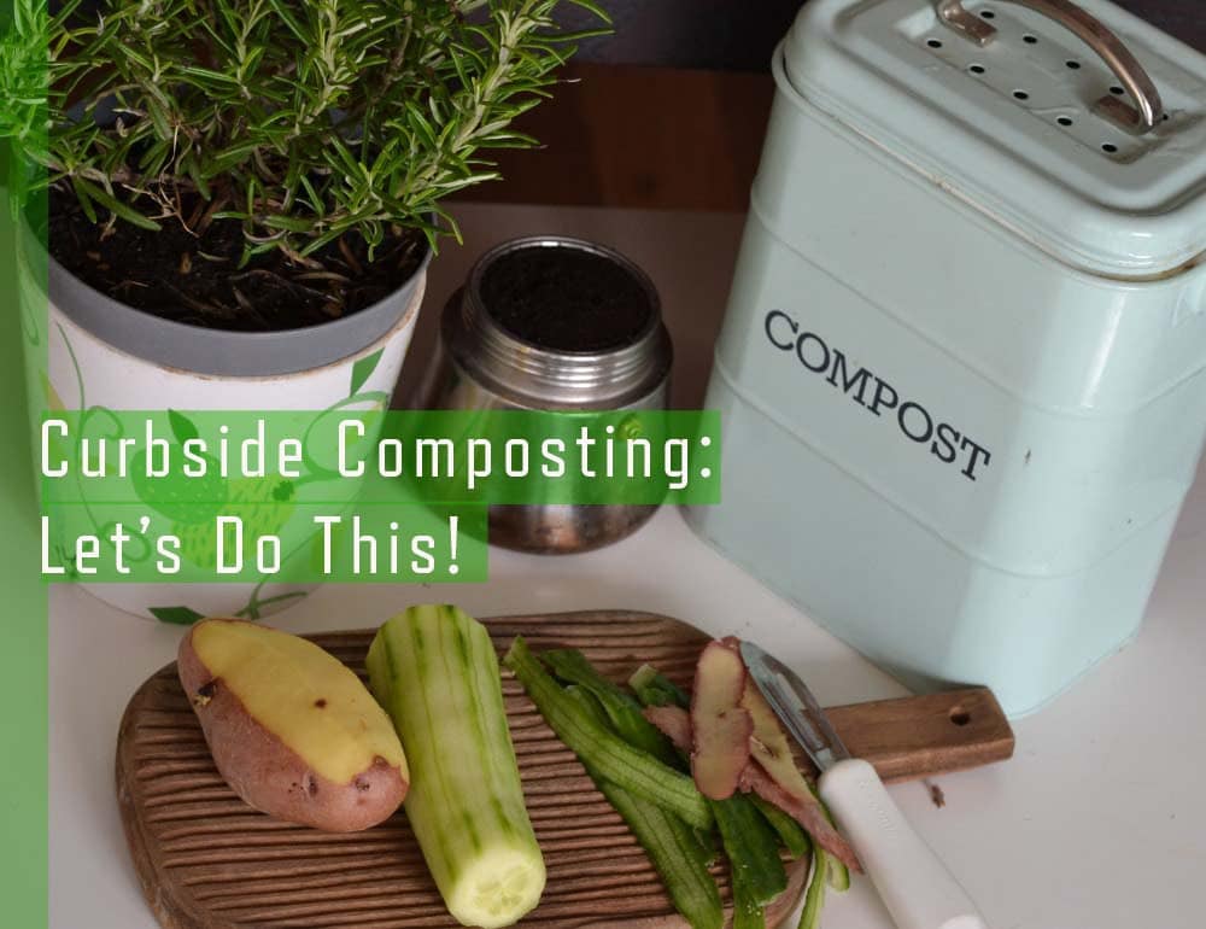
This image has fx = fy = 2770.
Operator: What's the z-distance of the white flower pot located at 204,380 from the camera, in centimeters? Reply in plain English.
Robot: Along the camera's viewing axis, the white flower pot located at 204,380 is 104.5 cm out.
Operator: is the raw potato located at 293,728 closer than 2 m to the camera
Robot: Yes
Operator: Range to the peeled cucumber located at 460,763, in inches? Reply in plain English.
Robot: The peeled cucumber located at 460,763 lies at roughly 41.6 in from the camera.
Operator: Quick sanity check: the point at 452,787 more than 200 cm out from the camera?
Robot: No
